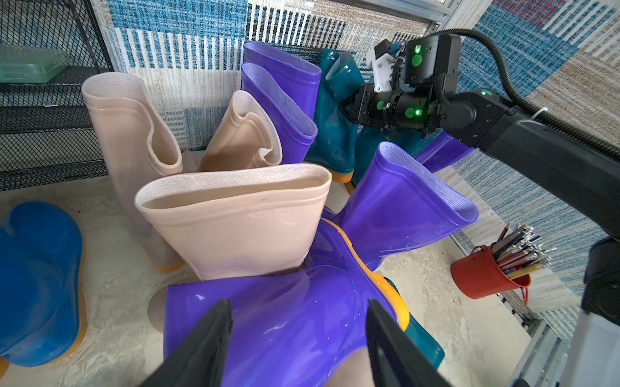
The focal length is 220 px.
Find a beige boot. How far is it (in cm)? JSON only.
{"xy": [237, 221], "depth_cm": 19.6}
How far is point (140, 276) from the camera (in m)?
0.371
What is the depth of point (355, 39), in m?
0.569
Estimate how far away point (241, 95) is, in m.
0.304
